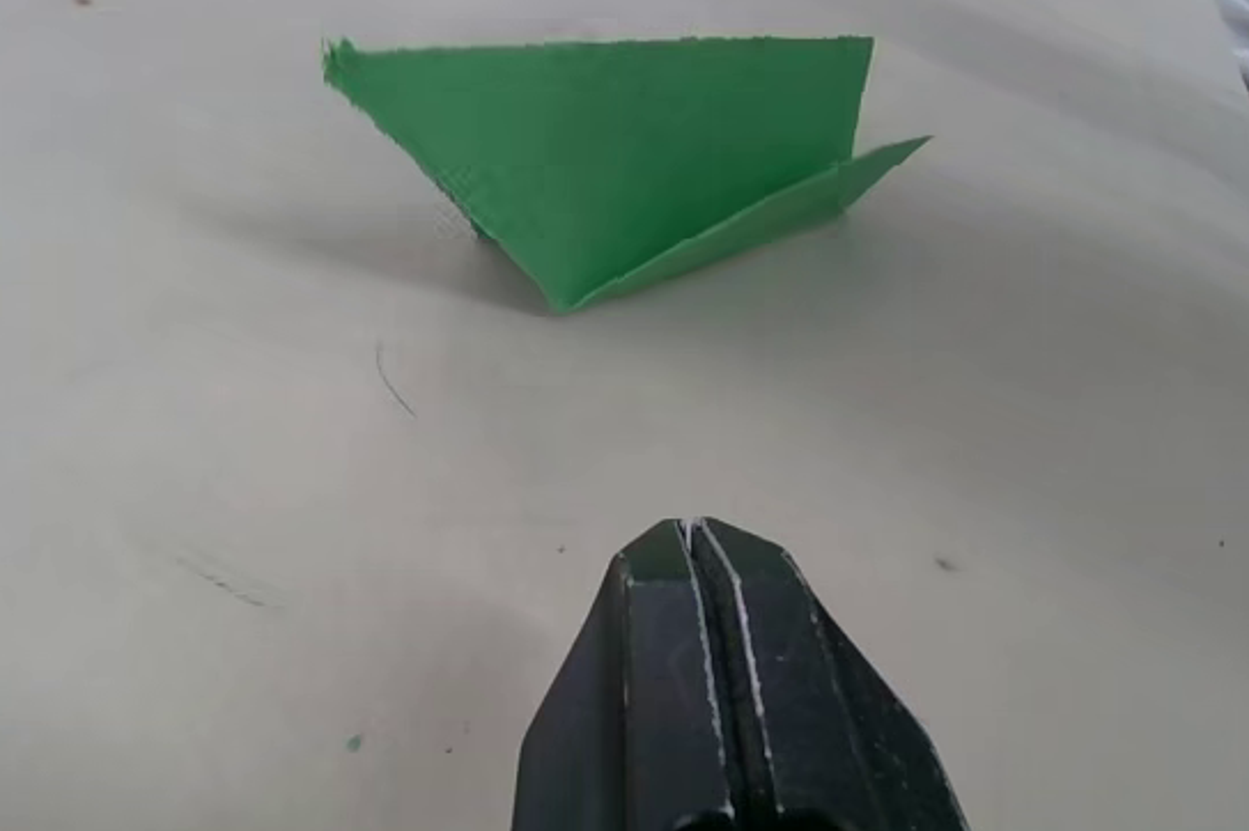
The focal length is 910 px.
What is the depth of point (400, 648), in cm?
12.8
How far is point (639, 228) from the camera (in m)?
0.183
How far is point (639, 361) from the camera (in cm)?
18.1
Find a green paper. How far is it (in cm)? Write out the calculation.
Position in the image: (625, 164)
Opposite edges: (623, 41), (626, 291)
Size in the image = sqrt((626 - 623)**2 + (291 - 41)**2) = 250 px
Actual size ~ 4.7 cm
Depth = focal length * actual size / size in the image = 910 * 4.7 / 250 = 17.1 cm
